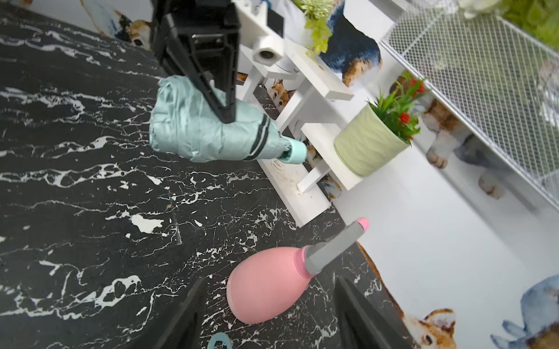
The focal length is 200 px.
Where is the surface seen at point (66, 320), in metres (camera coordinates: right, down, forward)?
(-0.205, 0.134, 0.195)

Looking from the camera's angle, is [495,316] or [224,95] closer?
[224,95]

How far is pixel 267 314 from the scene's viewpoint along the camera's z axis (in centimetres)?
25.4

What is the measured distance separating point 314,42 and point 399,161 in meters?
0.337

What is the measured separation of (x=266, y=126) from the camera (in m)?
0.214

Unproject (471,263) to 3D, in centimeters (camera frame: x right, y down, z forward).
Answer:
(41.8, 16.7, 40.7)

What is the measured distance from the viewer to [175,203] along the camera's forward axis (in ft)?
1.056

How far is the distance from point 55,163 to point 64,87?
0.151m

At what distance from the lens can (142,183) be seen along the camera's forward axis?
310 mm

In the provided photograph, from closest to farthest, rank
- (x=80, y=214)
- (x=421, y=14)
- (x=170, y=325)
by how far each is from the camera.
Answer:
(x=170, y=325) < (x=80, y=214) < (x=421, y=14)

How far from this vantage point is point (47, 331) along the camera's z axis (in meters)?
0.185

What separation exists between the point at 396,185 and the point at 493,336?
1.059ft

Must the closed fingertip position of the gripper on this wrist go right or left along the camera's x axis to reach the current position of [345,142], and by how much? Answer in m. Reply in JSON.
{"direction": "right", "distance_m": 0.139}

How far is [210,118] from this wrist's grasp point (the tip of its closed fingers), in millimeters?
147

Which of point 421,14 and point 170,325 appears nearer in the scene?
point 170,325

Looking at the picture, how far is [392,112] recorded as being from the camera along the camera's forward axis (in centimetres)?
32.4

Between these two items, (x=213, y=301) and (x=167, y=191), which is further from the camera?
(x=167, y=191)

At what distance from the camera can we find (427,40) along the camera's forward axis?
33.8 cm

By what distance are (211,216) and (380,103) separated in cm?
34.6

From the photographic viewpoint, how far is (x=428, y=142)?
1.473 ft

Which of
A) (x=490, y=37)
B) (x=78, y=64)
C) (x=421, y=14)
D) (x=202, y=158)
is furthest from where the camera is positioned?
(x=78, y=64)

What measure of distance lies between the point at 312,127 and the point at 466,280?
447 millimetres

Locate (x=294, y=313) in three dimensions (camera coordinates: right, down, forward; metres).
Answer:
(0.040, 0.216, 0.330)

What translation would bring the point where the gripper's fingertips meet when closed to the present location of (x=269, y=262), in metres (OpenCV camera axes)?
(-0.003, 0.046, 0.143)

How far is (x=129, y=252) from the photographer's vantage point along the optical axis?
253 millimetres

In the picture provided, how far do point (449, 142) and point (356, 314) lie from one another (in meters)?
0.510

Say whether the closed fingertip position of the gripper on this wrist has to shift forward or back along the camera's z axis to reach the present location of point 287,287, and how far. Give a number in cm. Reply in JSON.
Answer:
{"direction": "forward", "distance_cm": 13.2}
